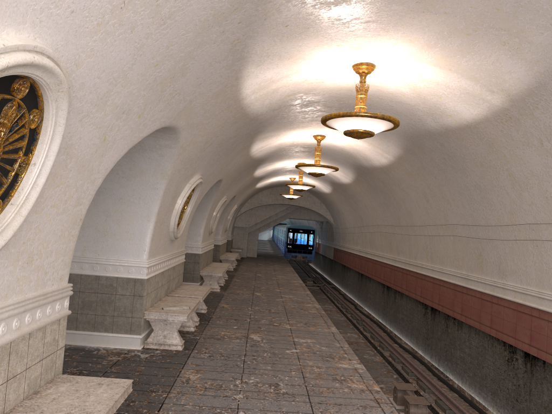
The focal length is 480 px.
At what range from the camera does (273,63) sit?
5.54 meters

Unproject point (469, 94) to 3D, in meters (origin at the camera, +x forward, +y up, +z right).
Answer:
(6.08, 1.43, 2.46)

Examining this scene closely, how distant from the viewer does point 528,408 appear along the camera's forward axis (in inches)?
277

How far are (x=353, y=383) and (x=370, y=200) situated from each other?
1011cm

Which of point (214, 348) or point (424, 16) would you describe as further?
point (214, 348)

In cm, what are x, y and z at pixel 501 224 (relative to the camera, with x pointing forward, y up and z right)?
(773, -28, 364)

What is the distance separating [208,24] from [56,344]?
280cm

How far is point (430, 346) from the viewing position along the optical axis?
1111 centimetres

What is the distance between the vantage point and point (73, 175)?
3.51 m

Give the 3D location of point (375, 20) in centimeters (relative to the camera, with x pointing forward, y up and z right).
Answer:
(484, 189, 101)

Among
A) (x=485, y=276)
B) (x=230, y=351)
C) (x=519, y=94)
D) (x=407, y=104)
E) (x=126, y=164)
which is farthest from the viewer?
(x=485, y=276)

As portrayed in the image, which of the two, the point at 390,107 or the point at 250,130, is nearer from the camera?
the point at 390,107

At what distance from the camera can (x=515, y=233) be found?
7.34m

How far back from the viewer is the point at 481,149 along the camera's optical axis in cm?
712

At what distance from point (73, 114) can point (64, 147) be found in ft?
0.86

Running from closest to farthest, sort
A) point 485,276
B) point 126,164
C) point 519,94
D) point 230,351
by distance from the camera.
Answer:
point 519,94 < point 126,164 < point 230,351 < point 485,276

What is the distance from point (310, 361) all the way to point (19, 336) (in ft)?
14.3

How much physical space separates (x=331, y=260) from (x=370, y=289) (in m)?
10.0

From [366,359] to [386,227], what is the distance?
4776 millimetres

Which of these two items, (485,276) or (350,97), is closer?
(350,97)

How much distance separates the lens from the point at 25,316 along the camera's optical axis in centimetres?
326

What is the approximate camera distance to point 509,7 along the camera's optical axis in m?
4.16

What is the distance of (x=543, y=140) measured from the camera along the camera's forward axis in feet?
18.7
